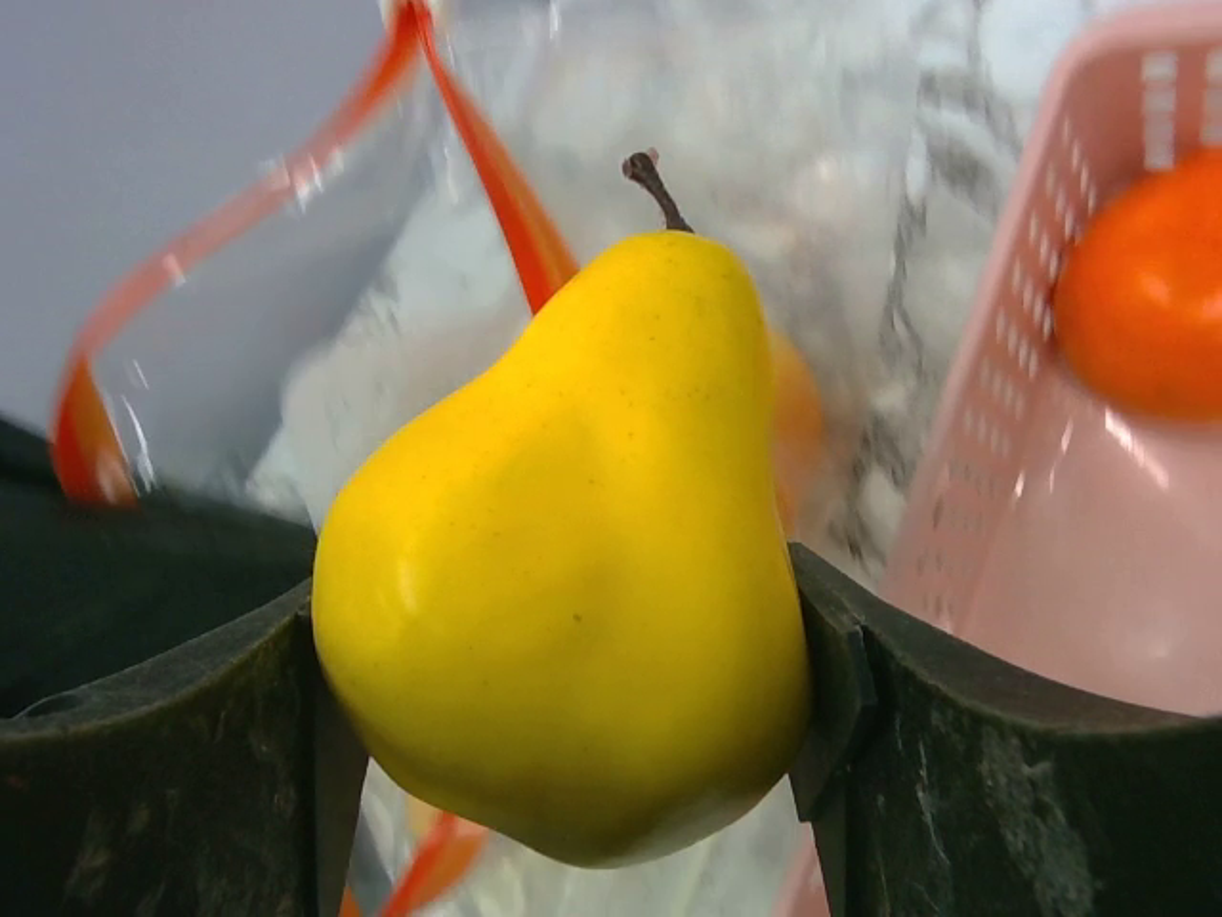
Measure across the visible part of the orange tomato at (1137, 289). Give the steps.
Physical span ≈ 6.8 cm
Edges: (1137, 184), (1137, 411)
Span in pixels = 411 - 184 = 227 px
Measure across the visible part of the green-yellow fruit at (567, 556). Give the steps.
Physical span ≈ 6.4 cm
Edges: (313, 587), (781, 531)
Span in pixels = √((781 - 313)² + (587 - 531)²) = 471 px
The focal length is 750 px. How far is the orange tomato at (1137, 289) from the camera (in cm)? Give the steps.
Distance from the camera = focal length · physical span / span in pixels = 750 · 6.8 / 227 = 22.5 cm
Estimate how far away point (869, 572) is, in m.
0.30
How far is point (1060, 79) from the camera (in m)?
0.21
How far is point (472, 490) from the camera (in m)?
0.09
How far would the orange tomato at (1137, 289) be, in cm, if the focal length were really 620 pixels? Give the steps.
Distance from the camera = focal length · physical span / span in pixels = 620 · 6.8 / 227 = 18.6 cm
